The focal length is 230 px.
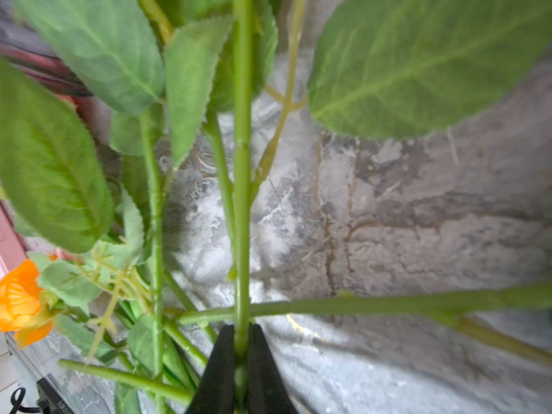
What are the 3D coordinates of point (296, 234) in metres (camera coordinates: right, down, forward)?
(0.008, 0.011, 0.100)

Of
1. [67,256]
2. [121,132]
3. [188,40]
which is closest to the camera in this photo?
[188,40]

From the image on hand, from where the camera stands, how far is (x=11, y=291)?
17.0 centimetres

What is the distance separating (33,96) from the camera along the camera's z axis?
65mm

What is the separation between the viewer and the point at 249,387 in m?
0.067

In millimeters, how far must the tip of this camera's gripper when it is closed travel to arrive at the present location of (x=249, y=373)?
26

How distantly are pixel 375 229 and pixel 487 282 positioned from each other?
0.032 m

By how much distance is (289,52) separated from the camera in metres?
0.084

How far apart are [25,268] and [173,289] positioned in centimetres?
17.7

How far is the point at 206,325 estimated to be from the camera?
13.0cm

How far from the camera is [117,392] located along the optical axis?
0.484ft

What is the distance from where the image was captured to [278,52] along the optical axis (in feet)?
0.282

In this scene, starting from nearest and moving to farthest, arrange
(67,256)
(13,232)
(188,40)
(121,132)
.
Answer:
(188,40), (121,132), (67,256), (13,232)

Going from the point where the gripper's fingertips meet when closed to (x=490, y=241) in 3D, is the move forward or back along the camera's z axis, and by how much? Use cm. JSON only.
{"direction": "back", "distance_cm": 1.9}

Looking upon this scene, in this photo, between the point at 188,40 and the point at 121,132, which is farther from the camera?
the point at 121,132

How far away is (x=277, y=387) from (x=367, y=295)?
0.157 ft

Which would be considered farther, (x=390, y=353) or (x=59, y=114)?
(x=390, y=353)

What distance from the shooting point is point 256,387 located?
0.063m

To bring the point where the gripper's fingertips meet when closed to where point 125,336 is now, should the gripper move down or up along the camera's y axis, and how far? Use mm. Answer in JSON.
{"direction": "down", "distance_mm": 41}

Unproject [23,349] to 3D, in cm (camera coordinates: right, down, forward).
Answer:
(-48.5, 25.8, 38.1)

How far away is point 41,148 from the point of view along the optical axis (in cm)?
6.8

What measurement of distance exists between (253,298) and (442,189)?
8.7 cm

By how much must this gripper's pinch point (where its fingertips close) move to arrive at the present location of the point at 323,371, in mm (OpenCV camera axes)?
(34, 19, 14)

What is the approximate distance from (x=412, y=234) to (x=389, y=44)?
2.12 inches

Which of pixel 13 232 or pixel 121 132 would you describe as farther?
pixel 13 232

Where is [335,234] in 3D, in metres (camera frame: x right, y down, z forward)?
(0.022, 0.010, 0.094)
